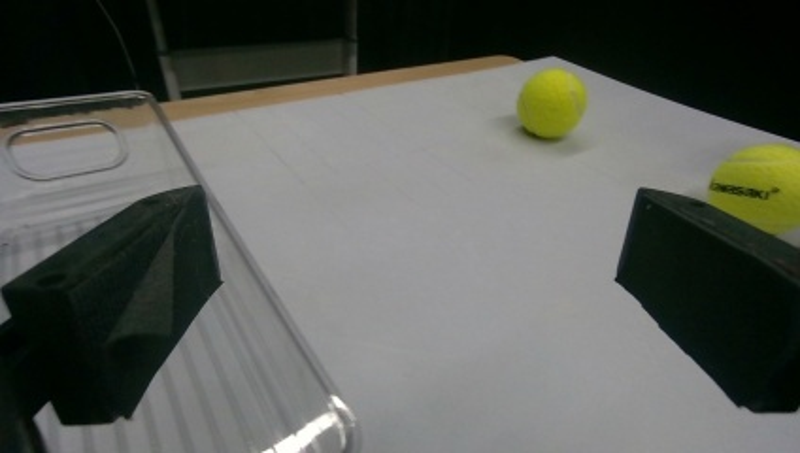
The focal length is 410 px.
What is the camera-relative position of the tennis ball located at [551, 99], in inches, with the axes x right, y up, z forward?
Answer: (5.6, 4.7, 15.0)
